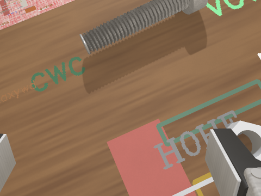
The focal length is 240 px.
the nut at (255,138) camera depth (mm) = 155
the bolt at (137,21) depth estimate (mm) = 165
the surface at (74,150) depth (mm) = 159
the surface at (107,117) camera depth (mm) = 165
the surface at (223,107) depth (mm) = 167
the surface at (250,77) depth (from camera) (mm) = 173
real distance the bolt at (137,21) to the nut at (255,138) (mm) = 109
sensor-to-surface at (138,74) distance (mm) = 173
